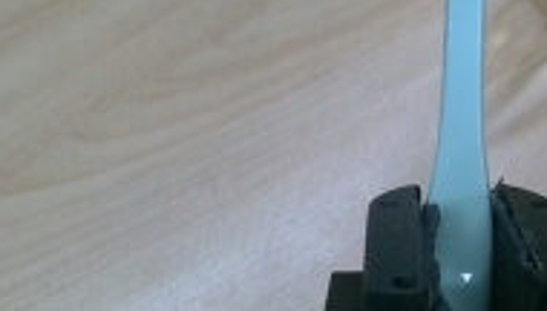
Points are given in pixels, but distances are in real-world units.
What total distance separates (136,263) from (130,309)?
1.4cm

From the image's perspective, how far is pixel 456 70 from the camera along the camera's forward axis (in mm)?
110

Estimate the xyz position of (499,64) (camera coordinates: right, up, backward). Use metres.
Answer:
(0.073, 0.030, -0.195)

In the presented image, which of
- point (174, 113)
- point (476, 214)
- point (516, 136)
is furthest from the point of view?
point (174, 113)

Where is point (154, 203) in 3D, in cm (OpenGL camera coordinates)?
(-3.6, -1.5, -20.4)

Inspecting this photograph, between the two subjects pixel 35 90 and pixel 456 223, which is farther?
pixel 35 90

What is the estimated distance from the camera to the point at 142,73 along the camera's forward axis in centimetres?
21.6

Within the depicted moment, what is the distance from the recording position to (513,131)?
189mm

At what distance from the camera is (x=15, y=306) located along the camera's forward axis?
0.666ft

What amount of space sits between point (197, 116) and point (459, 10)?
0.376 feet

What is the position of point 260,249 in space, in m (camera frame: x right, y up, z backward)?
(-0.003, -0.029, -0.194)

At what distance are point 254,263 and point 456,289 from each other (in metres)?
0.101

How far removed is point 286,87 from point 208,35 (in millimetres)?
32

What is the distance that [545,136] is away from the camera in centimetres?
18.7

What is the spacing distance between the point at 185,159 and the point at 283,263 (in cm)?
4.6

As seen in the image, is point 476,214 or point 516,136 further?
point 516,136

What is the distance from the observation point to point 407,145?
0.637 feet

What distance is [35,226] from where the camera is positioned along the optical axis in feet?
0.686

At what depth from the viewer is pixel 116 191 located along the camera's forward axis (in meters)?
0.207

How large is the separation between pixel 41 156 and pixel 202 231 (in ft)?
0.189

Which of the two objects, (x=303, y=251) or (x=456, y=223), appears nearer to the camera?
(x=456, y=223)

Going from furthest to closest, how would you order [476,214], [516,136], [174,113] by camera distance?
[174,113] > [516,136] > [476,214]

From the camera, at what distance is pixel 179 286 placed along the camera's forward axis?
19.6 cm
